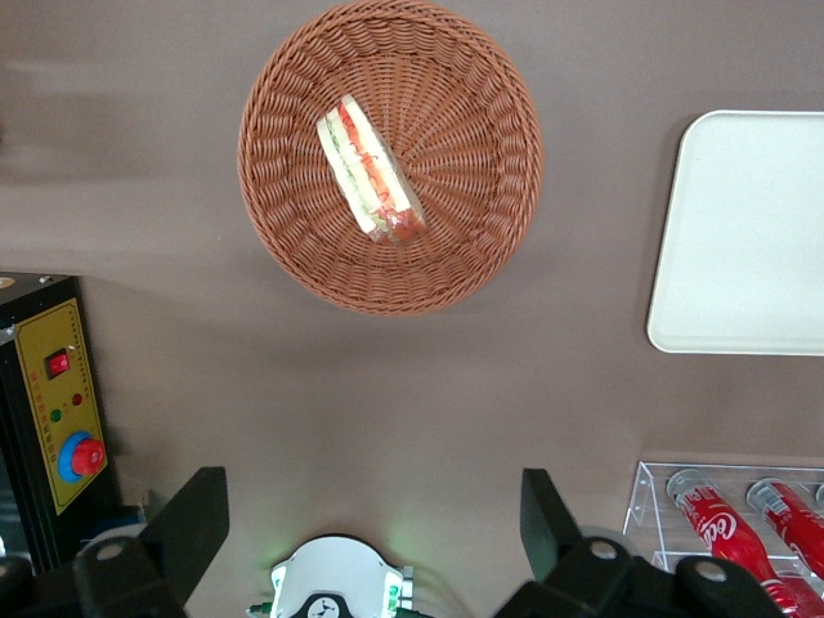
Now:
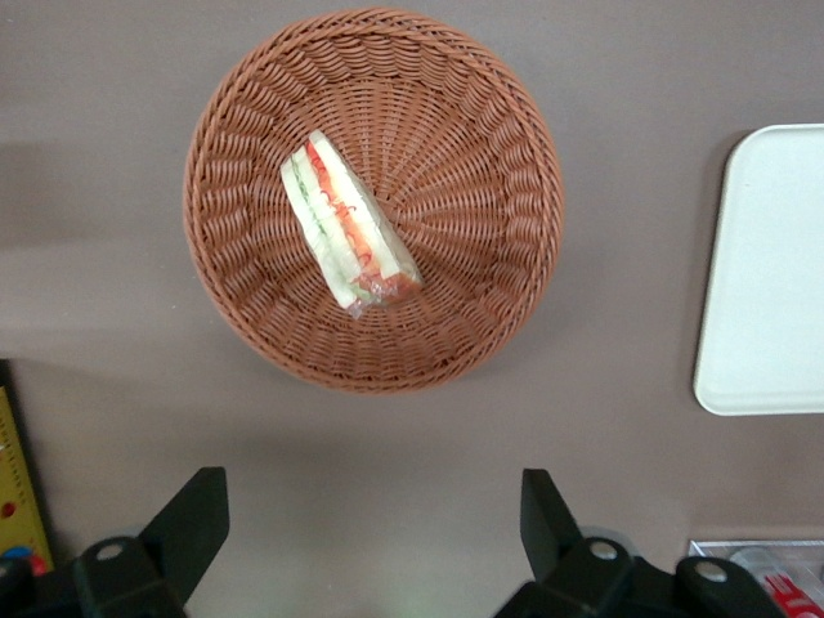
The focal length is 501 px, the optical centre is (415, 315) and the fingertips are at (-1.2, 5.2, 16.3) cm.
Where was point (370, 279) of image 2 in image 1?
[387, 212]
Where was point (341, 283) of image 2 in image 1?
[364, 214]
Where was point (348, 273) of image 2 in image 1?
[370, 206]
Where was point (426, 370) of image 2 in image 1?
[426, 297]
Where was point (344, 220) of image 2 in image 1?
[368, 166]
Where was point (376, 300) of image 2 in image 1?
[391, 229]
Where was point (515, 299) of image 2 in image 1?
[501, 241]
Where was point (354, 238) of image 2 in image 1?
[376, 180]
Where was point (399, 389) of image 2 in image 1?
[403, 311]
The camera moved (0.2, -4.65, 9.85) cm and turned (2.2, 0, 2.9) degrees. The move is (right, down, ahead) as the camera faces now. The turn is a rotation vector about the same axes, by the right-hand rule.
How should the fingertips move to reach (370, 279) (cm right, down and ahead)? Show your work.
Match in image 1: (387, 212)
Lens distortion: small
With the camera's turn undone = (387, 212) rotated by (-2.2, 0, -2.9) degrees = (383, 233)
Shift in y = 233 - 279 = -46 px
Pixels from centre = 233 - 315 = -82 px
Depth = (focal length * move down - pixels from centre * move ahead) / shift = (501 * (-4.65) - (-82) * 9.85) / (-46) = (-2329.65 - (-807.7)) / (-46) = -1521.95 / (-46) = 33.1 cm
Right of the camera = (x - centre x) * depth / focal length = (370 - 415) * 33.1 / 501 = -3.0 cm
Down from the camera = (y - centre y) * depth / focal length = (279 - 315) * 33.1 / 501 = -2.4 cm
From the fingertips = (right, down, depth) - fingertips = (-3.0, -2.4, 33.1) - (-1.2, 5.2, 16.3) = (-1.8, -7.6, 16.8) cm
Between the fingers? no
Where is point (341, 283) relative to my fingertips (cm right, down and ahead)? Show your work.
Match in image 1: (364, 214)
Lens distortion: small
With the camera's turn undone = (364, 214) rotated by (-2.2, 0, -2.9) degrees = (360, 237)
Shift in y = 237 - 283 = -46 px
Pixels from centre = 237 - 315 = -78 px
Depth = (focal length * move down - pixels from centre * move ahead) / shift = (501 * (-4.65) - (-78) * 9.85) / (-46) = (-2329.65 - (-768.3)) / (-46) = -1561.35 / (-46) = 33.9 cm
Right of the camera = (x - centre x) * depth / focal length = (341 - 415) * 33.9 / 501 = -5.0 cm
Down from the camera = (y - centre y) * depth / focal length = (283 - 315) * 33.9 / 501 = -2.2 cm
From the fingertips = (right, down, depth) - fingertips = (-5.0, -2.2, 33.9) - (-1.2, 5.2, 16.3) = (-3.8, -7.4, 17.6) cm
Between the fingers? no
